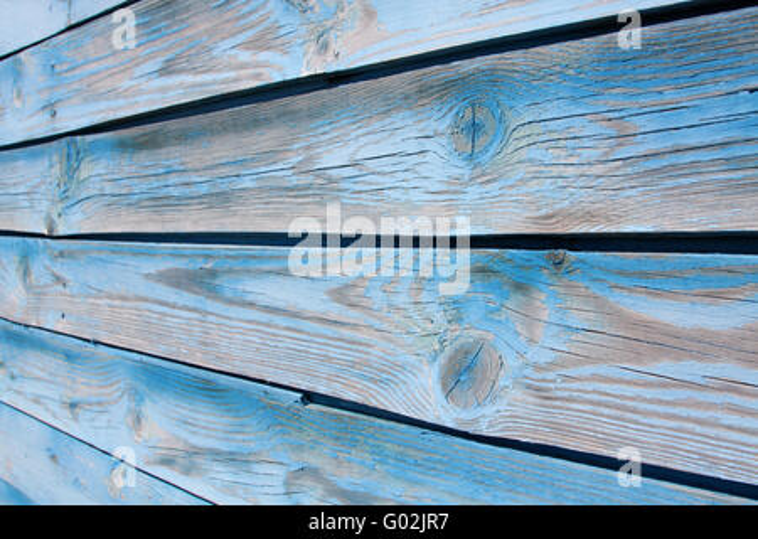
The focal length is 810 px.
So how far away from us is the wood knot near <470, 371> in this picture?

Around 458 millimetres

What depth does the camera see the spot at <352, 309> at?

Around 502 millimetres

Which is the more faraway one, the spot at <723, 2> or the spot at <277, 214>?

The spot at <277, 214>

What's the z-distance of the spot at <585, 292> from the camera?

Around 424 millimetres

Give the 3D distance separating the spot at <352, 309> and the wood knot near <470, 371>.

Around 88 millimetres

